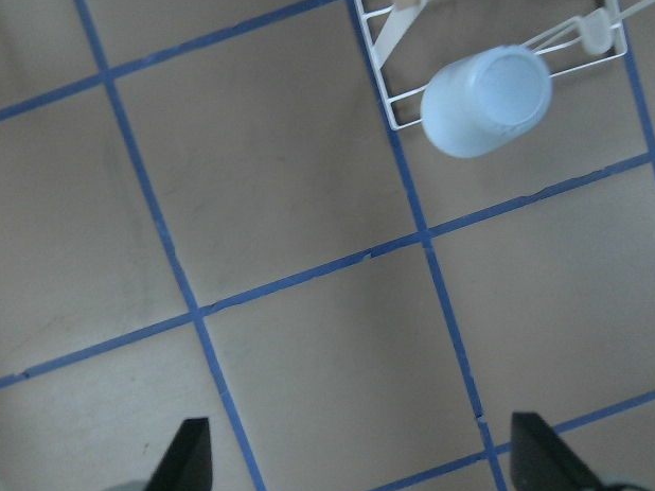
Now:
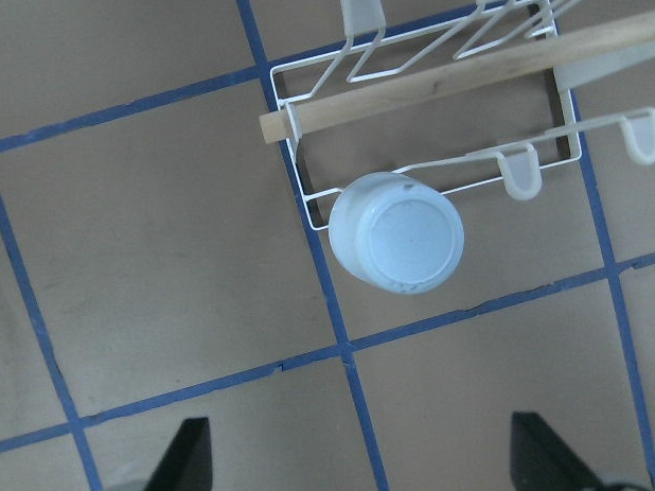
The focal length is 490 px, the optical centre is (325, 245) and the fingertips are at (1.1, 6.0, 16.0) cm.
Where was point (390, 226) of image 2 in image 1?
[493, 78]
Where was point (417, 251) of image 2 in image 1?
[515, 98]
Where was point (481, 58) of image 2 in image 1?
out of view
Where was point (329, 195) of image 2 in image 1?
[407, 97]
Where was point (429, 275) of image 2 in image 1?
[525, 117]
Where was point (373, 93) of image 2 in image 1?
out of view
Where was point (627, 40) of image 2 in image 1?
out of view
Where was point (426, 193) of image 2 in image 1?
[520, 50]
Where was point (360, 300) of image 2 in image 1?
[437, 191]
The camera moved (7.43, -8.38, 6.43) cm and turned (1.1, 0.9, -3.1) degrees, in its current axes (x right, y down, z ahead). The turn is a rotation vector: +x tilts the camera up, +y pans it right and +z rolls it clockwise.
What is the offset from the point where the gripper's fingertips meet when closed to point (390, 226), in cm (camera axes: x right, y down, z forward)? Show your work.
In image 1: (493, 78)
Lens distortion: small
Corrected for the turn = (493, 78) rotated by (-1.1, -0.9, 3.1) degrees = (492, 98)
Disparity in y = 98 - 226 = -128 px
Pixels from centre = 98 - 245 = -147 px
Depth = (focal length * move down - pixels from centre * move ahead) / disparity = (490 * (-8.38) - (-147) * 6.43) / (-128) = (-4106.2 - (-945.21)) / (-128) = -3160.99 / (-128) = 24.7 cm
Right of the camera = (x - centre x) * depth / focal length = (390 - 325) * 24.7 / 490 = 3.3 cm
Down from the camera = (y - centre y) * depth / focal length = (226 - 245) * 24.7 / 490 = -1.0 cm
From the fingertips = (right, down, depth) - fingertips = (3.3, -1.0, 24.7) - (1.1, 6.0, 16.0) = (2.2, -7.0, 8.7) cm
Between the fingers? no
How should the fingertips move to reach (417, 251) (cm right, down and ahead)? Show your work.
In image 1: (515, 98)
Lens distortion: small
Corrected for the turn = (515, 98) rotated by (-1.1, -0.9, 3.1) degrees = (513, 119)
Disparity in y = 119 - 251 = -132 px
Pixels from centre = 119 - 245 = -126 px
Depth = (focal length * move down - pixels from centre * move ahead) / disparity = (490 * (-8.38) - (-126) * 6.43) / (-132) = (-4106.2 - (-810.18)) / (-132) = -3296.02 / (-132) = 25.0 cm
Right of the camera = (x - centre x) * depth / focal length = (417 - 325) * 25.0 / 490 = 4.7 cm
Down from the camera = (y - centre y) * depth / focal length = (251 - 245) * 25.0 / 490 = 0.3 cm
From the fingertips = (right, down, depth) - fingertips = (4.7, 0.3, 25.0) - (1.1, 6.0, 16.0) = (3.6, -5.7, 9.0) cm
Between the fingers? no
